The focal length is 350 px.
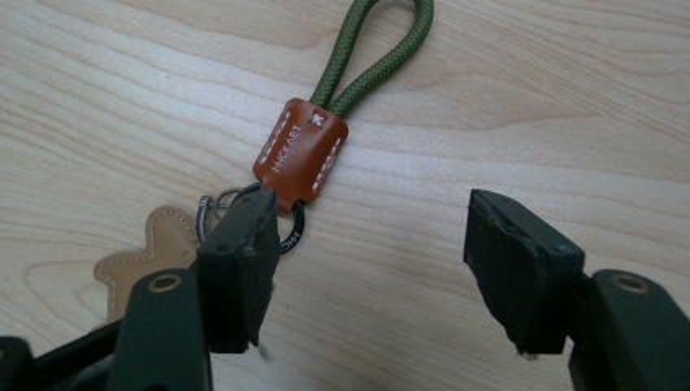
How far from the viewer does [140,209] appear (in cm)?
13.3

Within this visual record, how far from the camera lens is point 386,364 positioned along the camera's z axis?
12.7 centimetres

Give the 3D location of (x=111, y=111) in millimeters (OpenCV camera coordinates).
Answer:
(-91, -33, 138)

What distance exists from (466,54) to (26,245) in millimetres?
185

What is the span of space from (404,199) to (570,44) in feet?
0.310

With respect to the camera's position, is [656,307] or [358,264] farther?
[358,264]

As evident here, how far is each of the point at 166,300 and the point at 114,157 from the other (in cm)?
9.9

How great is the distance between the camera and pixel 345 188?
13.5cm

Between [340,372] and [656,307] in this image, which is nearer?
[656,307]

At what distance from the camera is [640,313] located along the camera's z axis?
0.059 meters

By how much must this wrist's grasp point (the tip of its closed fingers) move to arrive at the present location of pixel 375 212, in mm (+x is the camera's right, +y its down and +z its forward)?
(3, -2, 22)

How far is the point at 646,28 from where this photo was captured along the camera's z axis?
14.5cm

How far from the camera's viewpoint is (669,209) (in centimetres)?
13.6

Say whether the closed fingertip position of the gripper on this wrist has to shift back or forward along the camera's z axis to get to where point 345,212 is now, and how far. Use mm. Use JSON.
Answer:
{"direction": "forward", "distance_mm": 22}

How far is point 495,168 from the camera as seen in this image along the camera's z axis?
0.137m

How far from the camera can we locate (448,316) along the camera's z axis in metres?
0.130

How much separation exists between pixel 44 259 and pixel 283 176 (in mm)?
96

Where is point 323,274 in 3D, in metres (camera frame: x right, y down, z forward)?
(-0.008, 0.029, 0.131)

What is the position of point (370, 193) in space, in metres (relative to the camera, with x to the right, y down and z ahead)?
(0.010, -0.001, 0.135)

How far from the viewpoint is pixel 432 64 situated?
14.2 cm

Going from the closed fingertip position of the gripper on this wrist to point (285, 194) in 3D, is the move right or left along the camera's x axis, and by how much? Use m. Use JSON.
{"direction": "left", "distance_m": 0.029}

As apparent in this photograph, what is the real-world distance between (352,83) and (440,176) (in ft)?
0.159

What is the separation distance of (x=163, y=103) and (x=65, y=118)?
38mm

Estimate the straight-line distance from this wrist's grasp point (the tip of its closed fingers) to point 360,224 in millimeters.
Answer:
21
